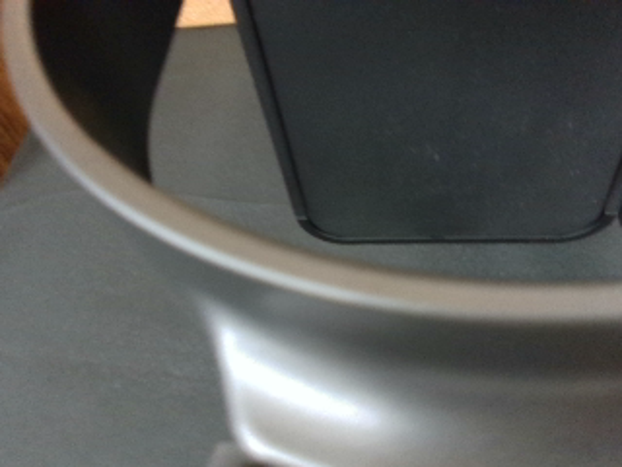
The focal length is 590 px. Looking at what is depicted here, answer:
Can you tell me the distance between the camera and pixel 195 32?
1.742 ft

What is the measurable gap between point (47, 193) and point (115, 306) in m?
0.14

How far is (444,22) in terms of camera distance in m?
0.16

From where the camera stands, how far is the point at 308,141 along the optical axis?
0.20m

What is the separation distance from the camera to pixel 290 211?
0.40 meters

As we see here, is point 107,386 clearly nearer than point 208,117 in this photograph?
Yes

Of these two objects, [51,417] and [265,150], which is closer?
[51,417]

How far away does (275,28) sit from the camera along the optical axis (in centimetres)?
16.8

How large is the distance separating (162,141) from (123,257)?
0.11m

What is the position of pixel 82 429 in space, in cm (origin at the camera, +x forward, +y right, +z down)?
(32.1, -12.8, 10.5)

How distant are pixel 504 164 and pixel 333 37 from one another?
0.07 metres

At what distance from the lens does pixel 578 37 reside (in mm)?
161

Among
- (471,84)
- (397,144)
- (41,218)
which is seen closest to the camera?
(471,84)

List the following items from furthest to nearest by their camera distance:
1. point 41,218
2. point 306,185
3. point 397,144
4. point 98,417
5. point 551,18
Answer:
point 41,218, point 98,417, point 306,185, point 397,144, point 551,18

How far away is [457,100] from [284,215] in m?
0.23

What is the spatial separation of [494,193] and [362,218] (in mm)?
51

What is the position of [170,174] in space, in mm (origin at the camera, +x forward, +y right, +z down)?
(429, -109, -42)

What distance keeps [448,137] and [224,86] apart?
323 millimetres

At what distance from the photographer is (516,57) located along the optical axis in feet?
0.55

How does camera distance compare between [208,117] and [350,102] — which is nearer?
[350,102]

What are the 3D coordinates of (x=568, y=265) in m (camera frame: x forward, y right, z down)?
(0.339, 0.140, 0.019)

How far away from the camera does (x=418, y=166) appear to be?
0.682ft

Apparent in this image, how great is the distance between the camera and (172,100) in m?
0.48
